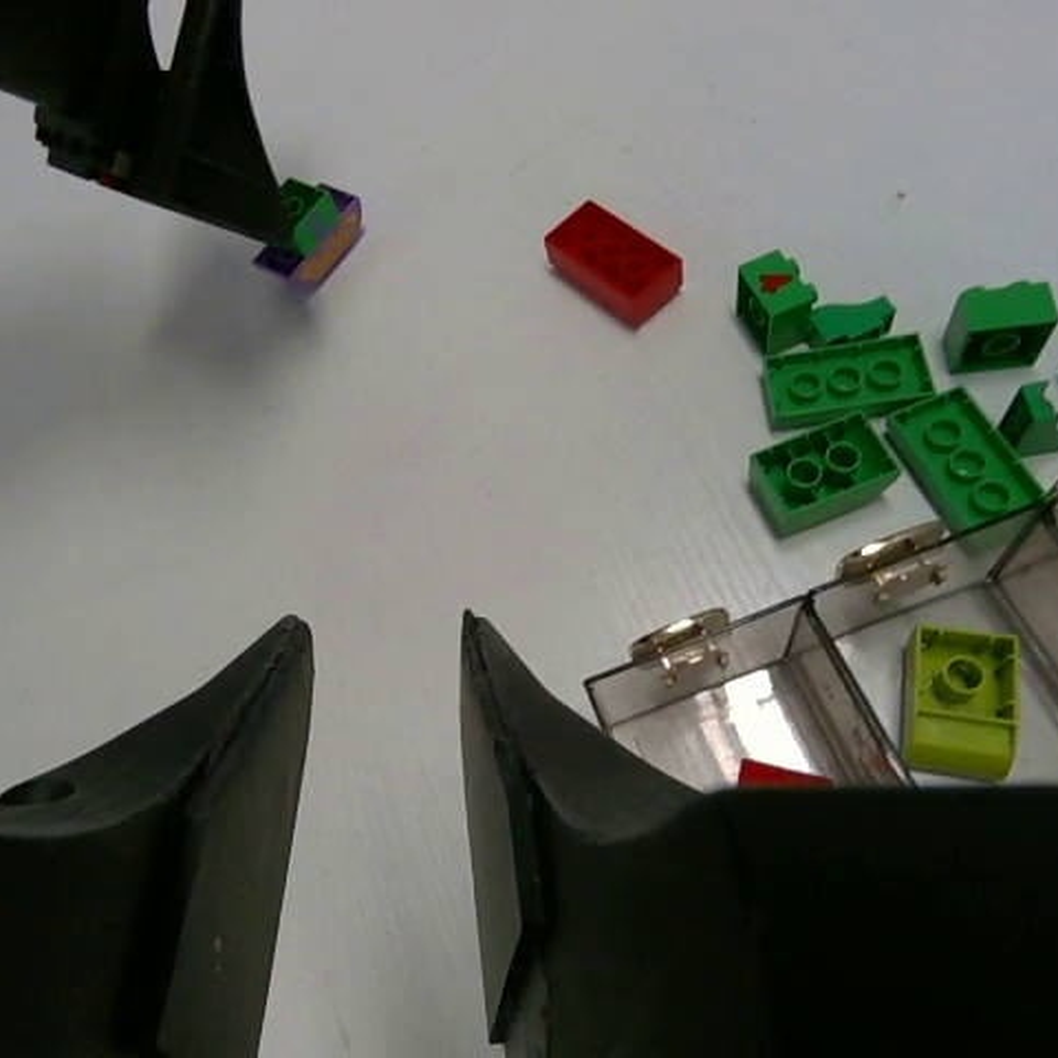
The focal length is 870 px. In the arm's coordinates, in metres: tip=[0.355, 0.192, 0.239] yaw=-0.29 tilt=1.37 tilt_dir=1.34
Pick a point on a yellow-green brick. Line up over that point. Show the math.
Yellow-green brick: at (962, 695)
Where the gripper would land: (545, 832)
Error right in the picture ≈ 0.149 m
Error up in the picture ≈ 0.036 m
Picture right, in the arm's axes = (cos(yaw), sin(yaw)) = (cos(-0.29), sin(-0.29)) = (0.958, -0.286)
Picture up, in the arm's axes = (-sin(yaw), cos(yaw)) = (0.286, 0.958)
Move = error right · picture right + error up · picture up = 0.149 · (0.958, -0.286) + 0.036 · (0.286, 0.958) = (0.153, -0.008) m
Target = tip + move = (0.355, 0.192) + (0.153, -0.008) = (0.508, 0.184) m
Length of the move = √(0.153² + (-0.008)²) = 0.153 m
Lined up already (within 0.02 m)? 0.153 ≥ 0.02, so no
